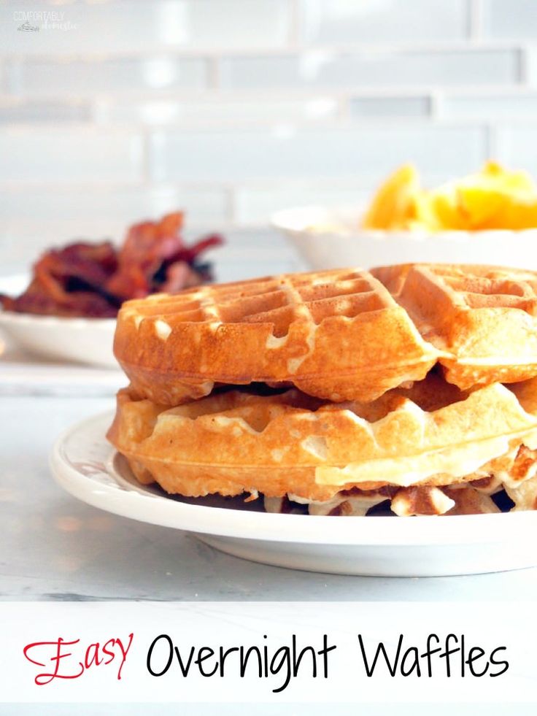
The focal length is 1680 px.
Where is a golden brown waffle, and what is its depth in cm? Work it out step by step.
Pixel: (273, 337)
Edges: (116, 341), (429, 344)
Span in pixels = sqrt((429 - 116)^2 + (344 - 341)^2) = 313 px
Actual span ≈ 10.5 cm
Distance = focal length * actual span / span in pixels = 1680 * 10.5 / 313 = 56.4 cm
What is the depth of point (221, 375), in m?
0.56
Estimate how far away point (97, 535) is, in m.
0.59
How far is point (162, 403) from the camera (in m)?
0.58
